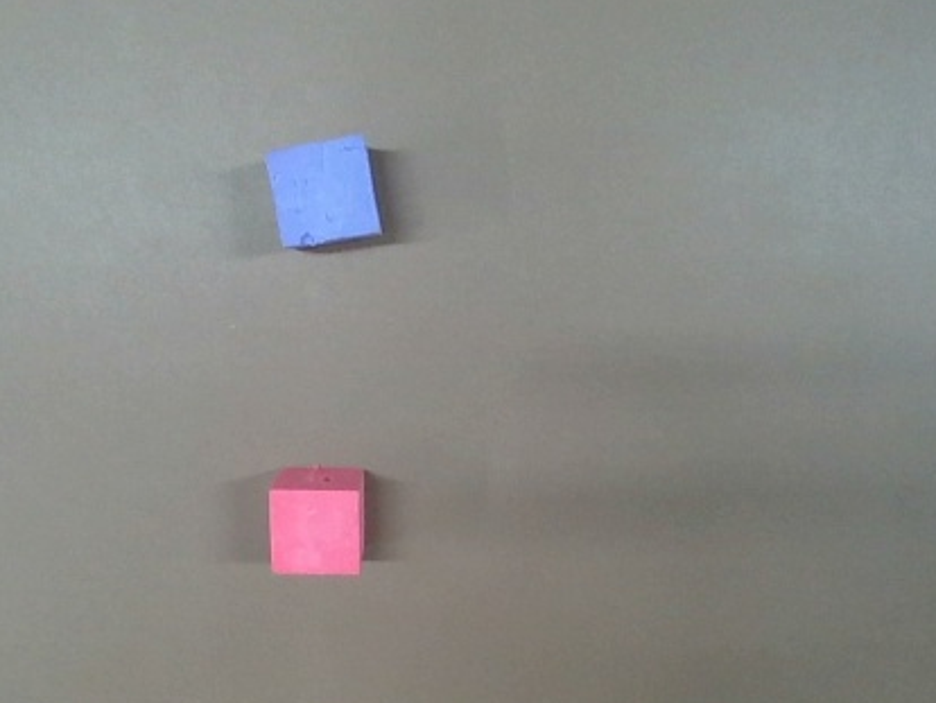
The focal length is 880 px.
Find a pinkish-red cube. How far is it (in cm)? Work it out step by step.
Position in the image: (317, 523)
Edges: (318, 466), (318, 575)
Size in the image = 575 - 466 = 109 px
Actual size ≈ 7.7 cm
Distance from the camera = focal length · actual size / size in the image = 880 · 7.7 / 109 = 62.2 cm
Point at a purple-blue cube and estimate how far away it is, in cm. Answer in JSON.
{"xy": [324, 193], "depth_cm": 53.7}
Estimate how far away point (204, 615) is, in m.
0.66
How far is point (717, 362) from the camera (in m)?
0.61
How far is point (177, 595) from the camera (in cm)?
65.6
